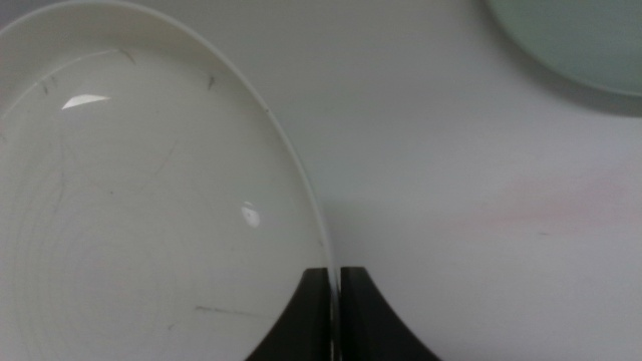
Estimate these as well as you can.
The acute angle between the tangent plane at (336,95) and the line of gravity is 90 degrees.
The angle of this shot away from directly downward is 23 degrees.
